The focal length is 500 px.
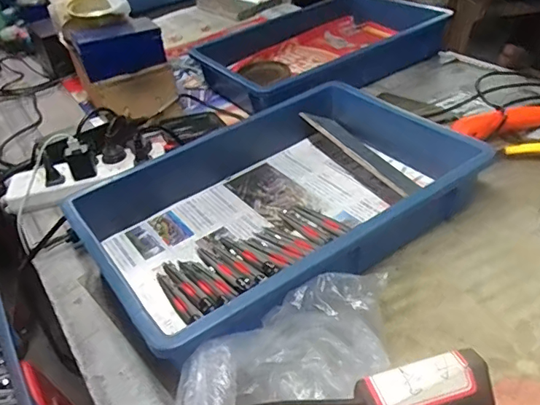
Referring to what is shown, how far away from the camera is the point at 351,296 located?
0.450 meters

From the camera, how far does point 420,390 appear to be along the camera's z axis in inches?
10.37

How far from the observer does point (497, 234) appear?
56.1 centimetres

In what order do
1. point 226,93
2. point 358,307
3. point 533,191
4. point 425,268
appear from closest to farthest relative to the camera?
1. point 358,307
2. point 425,268
3. point 533,191
4. point 226,93

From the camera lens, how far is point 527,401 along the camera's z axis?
12.53 inches

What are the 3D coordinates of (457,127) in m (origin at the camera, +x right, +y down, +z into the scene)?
(0.254, -0.102, 0.672)

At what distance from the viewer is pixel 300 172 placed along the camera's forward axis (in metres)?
0.692

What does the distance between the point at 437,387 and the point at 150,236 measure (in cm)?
43.6

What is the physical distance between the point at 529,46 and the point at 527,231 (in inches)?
74.98

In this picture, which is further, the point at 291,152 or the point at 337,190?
the point at 291,152

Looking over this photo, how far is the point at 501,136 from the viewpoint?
2.294 ft

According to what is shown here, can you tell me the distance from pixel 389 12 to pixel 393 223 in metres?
0.773

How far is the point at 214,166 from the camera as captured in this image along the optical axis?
69.4 centimetres

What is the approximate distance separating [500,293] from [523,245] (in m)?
0.080

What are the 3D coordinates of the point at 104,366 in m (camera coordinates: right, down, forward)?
(-0.161, 0.159, 0.482)

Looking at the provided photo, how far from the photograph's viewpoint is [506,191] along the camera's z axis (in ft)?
2.016

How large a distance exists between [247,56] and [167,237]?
0.541 meters

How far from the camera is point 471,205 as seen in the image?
1.976 ft

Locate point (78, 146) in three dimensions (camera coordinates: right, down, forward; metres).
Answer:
(-0.269, -0.078, 0.697)

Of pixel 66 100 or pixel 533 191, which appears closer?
pixel 533 191

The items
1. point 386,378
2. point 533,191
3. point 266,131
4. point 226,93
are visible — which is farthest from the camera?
point 226,93

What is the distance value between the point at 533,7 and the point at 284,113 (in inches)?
65.22

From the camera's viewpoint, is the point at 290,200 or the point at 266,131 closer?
the point at 290,200
